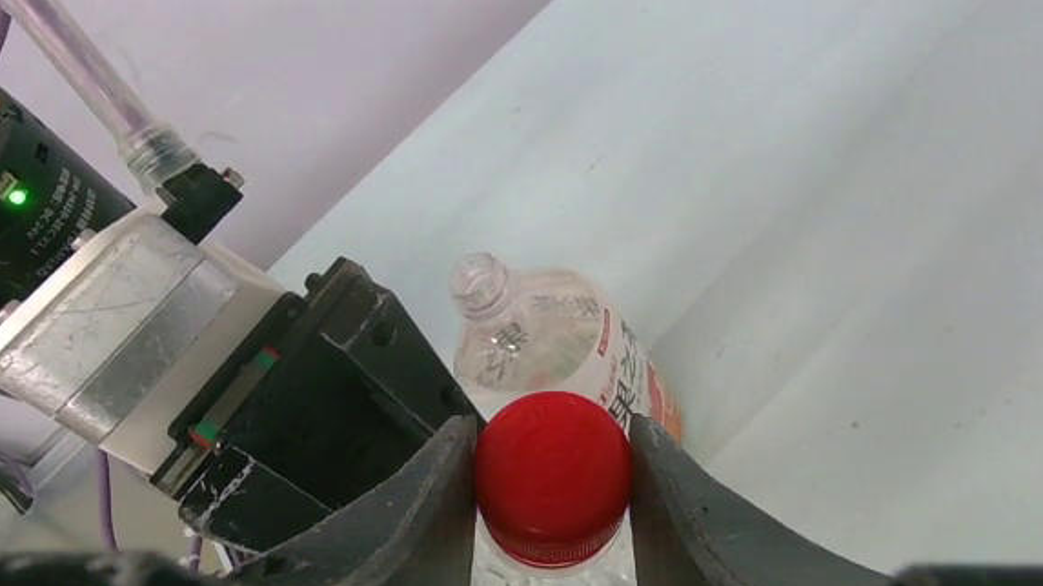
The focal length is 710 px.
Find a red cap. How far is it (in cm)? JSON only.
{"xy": [552, 464], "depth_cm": 13.4}
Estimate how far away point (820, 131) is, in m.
0.567
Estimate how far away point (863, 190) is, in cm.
52.5
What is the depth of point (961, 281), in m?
0.462
